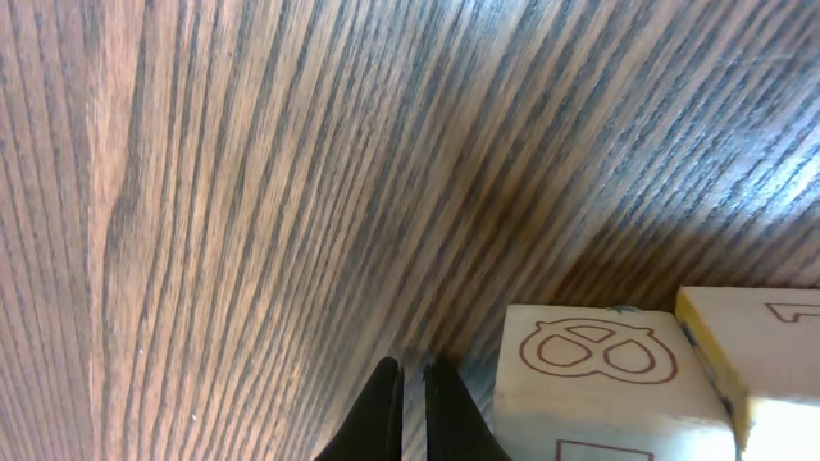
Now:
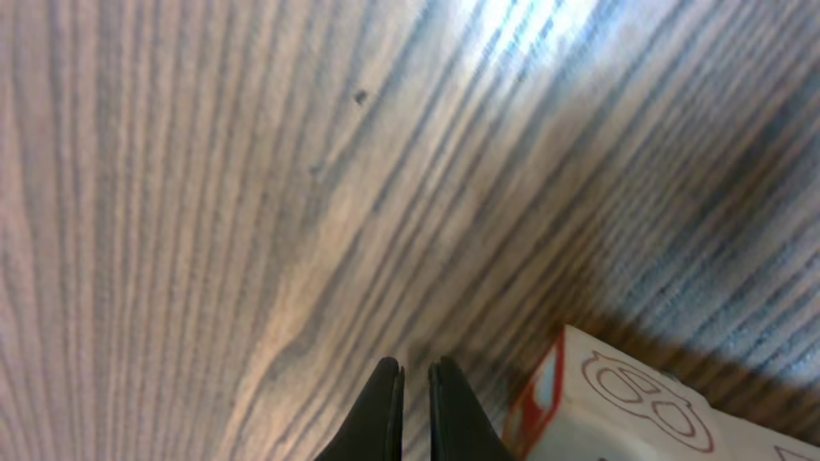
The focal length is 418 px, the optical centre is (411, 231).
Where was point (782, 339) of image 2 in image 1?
[585, 55]
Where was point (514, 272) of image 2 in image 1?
[303, 44]
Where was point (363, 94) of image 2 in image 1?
out of view
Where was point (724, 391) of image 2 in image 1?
[539, 138]
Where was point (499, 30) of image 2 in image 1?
out of view
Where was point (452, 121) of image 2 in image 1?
out of view
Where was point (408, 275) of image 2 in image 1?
[203, 81]
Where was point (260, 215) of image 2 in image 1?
[42, 46]
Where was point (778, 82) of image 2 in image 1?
out of view
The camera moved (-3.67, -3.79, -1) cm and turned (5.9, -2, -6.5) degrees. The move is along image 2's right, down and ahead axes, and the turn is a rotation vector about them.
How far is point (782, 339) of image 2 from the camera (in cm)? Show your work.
Same point in image 1: (585, 55)
Lens distortion: small
Corrected for the turn = (585, 55) rotated by (-5.9, 2, 6.5) degrees = (612, 122)
Parallax in y = 122 − 339 = -217 px
Pixels from centre = 122 − 231 = -109 px
Depth = (focal length × move down − pixels from centre × move ahead) ÷ parallax = (418 × (-3.79) − (-109) × (-1)) ÷ (-217) = (-1584.22 − 109) ÷ (-217) = -1693.22 ÷ (-217) = 7.8 cm
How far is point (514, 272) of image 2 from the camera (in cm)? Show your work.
Same point in image 1: (303, 44)
Lens distortion: small
Corrected for the turn = (303, 44) rotated by (-5.9, 2, 6.5) degrees = (341, 85)
Parallax in y = 85 − 272 = -187 px
Pixels from centre = 85 − 231 = -146 px
Depth = (focal length × move down − pixels from centre × move ahead) ÷ parallax = (418 × (-3.79) − (-146) × (-1)) ÷ (-187) = (-1584.22 − 146) ÷ (-187) = -1730.22 ÷ (-187) = 9.3 cm
